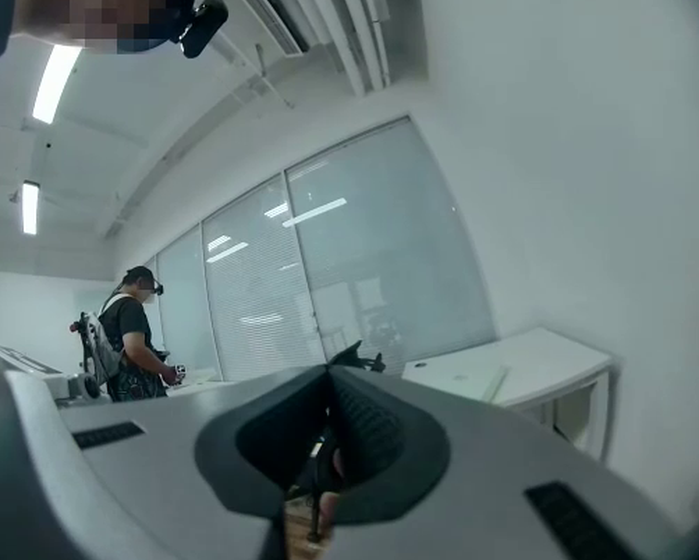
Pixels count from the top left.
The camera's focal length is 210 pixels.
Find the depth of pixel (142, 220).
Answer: 7.4 ft
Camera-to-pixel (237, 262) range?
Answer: 5.4 ft
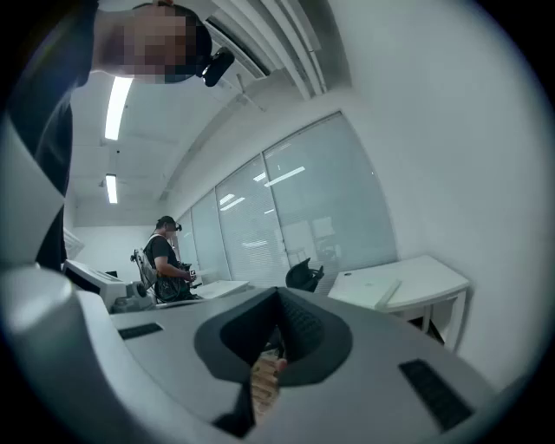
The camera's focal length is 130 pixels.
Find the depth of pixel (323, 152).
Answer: 4.0 ft
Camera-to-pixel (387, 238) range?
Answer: 3.1 ft
